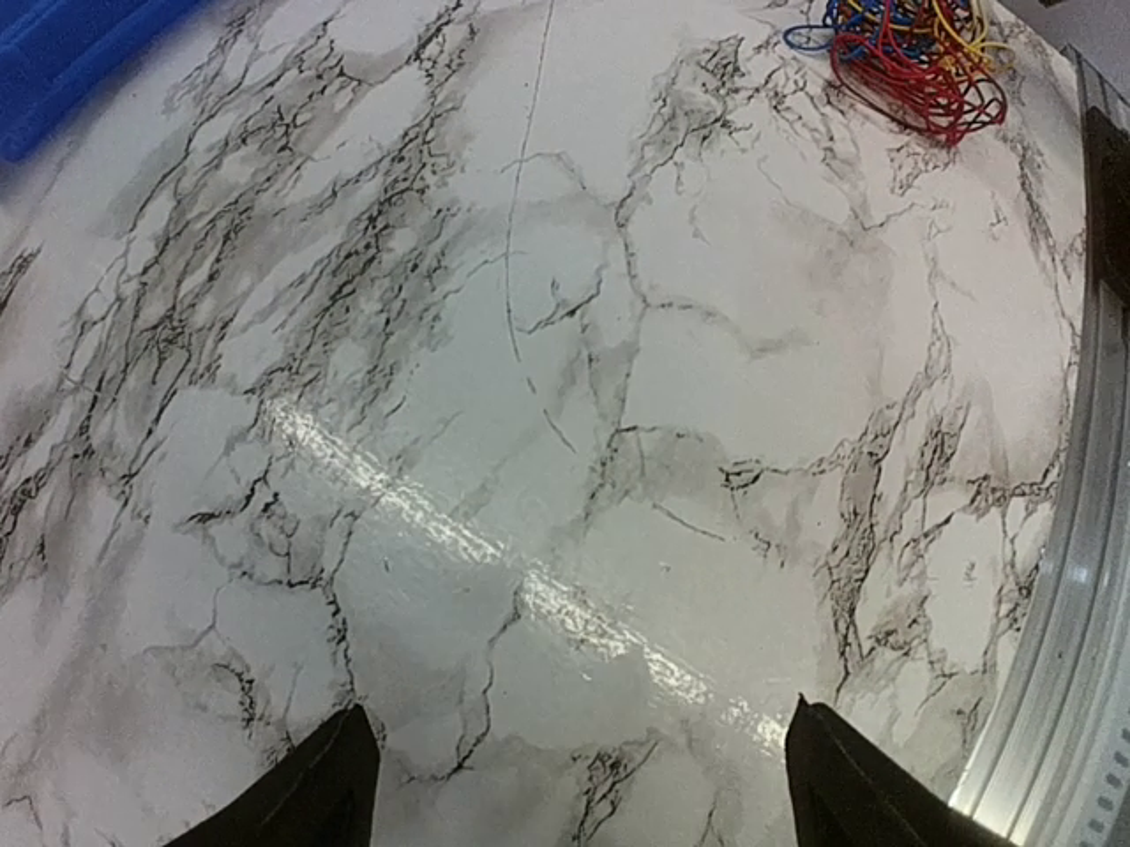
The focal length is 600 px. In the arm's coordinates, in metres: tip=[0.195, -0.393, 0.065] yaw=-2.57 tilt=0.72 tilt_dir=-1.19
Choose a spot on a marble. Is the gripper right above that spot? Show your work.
Marble: pixel (527, 380)
Spot straight below the gripper: (550, 698)
Gap right in the picture ≈ -0.006 m
Gap up in the picture ≈ 0.086 m
Picture right, in the arm's axes = (cos(yaw), sin(yaw)) = (cos(-2.57), sin(-2.57)) = (-0.841, -0.541)
Picture up, in the arm's axes = (-sin(yaw), cos(yaw)) = (0.541, -0.841)
Move = gap right × picture right + gap up × picture up = -0.006 × (-0.841, -0.541) + 0.086 × (0.541, -0.841) = (0.052, -0.069) m
New position = tip + move = (0.195, -0.393) + (0.052, -0.069) = (0.247, -0.462) m
Distance to move = √(0.052² + (-0.069)²) = 0.086 m
Lined up (within 0.02 m)? 0.086 ≥ 0.02, so no
